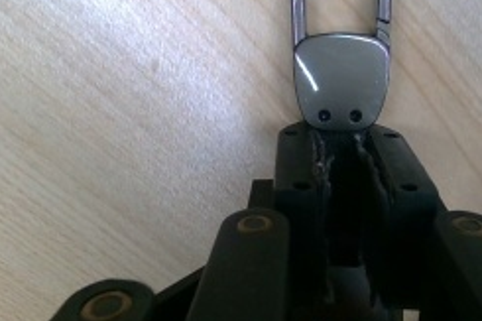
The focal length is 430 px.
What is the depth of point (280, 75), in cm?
10.0
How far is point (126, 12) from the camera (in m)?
0.096
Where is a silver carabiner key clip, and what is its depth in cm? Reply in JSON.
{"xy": [341, 60], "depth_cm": 8.1}
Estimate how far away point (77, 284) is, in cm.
11.9
